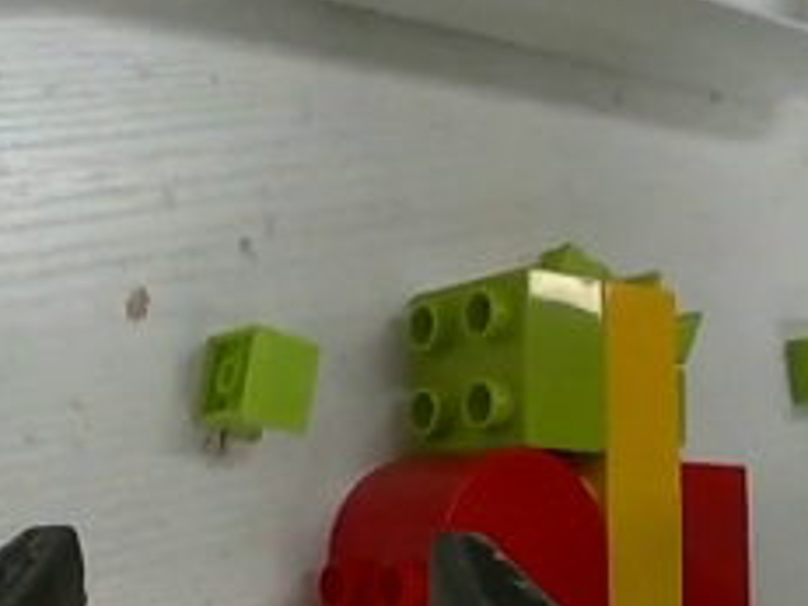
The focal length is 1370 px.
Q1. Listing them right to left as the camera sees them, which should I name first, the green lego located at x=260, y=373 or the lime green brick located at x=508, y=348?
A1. the lime green brick

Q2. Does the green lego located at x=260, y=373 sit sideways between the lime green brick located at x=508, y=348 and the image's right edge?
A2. no

